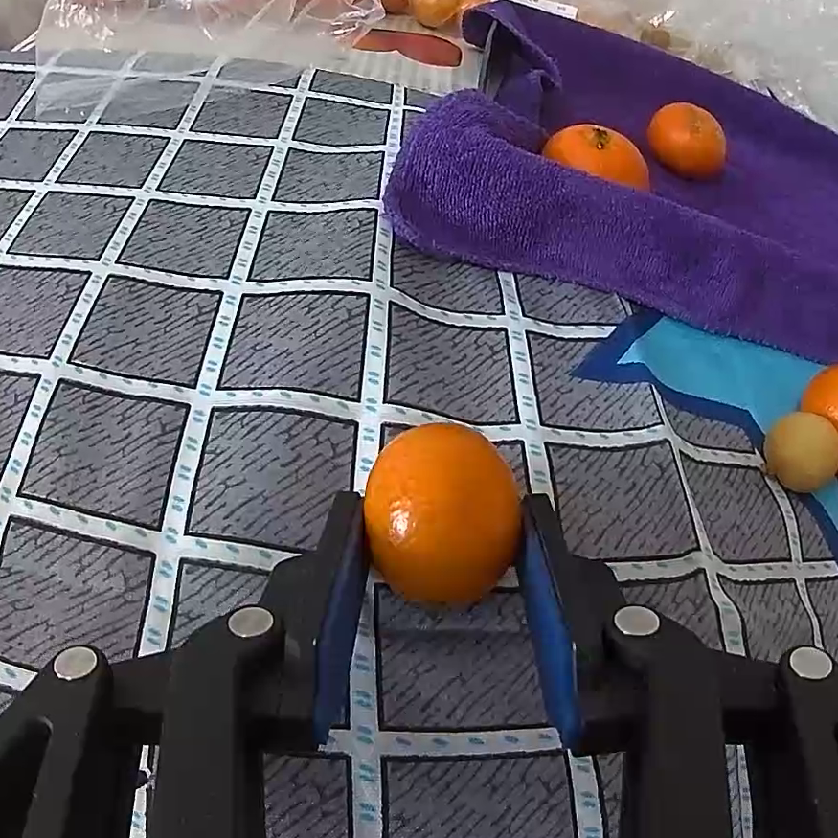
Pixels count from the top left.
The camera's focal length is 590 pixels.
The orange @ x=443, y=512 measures 29 millimetres across.
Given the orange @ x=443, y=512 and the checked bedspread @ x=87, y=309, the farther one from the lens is the checked bedspread.
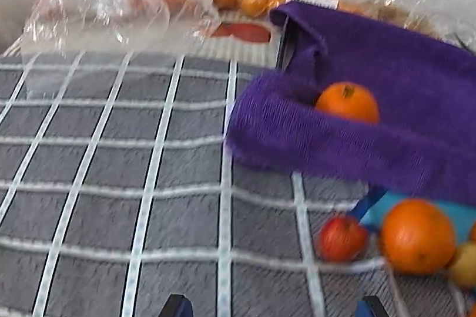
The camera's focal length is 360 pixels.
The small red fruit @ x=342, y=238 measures 25 millimetres across.
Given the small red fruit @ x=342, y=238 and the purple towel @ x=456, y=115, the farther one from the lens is the purple towel.
